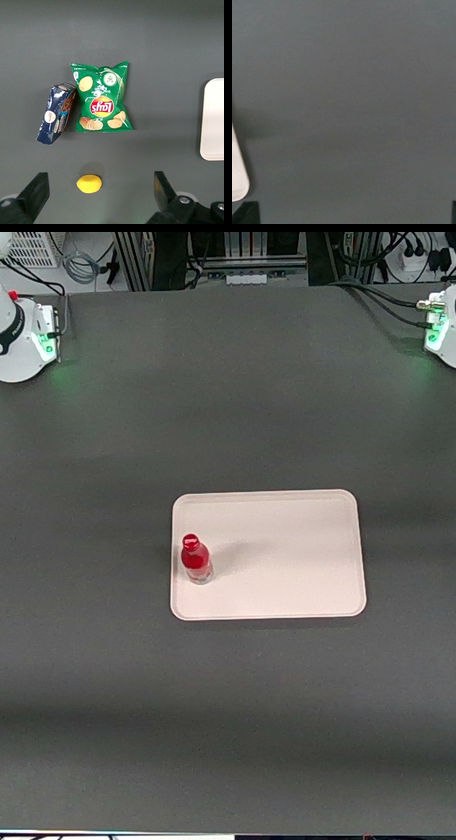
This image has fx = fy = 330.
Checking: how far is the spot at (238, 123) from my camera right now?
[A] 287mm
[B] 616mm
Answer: [B]
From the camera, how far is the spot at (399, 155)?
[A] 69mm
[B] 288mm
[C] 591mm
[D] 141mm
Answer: [C]
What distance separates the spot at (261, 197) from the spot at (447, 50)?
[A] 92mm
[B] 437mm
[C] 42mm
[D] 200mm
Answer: [B]
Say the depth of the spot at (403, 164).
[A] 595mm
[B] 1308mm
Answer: [A]
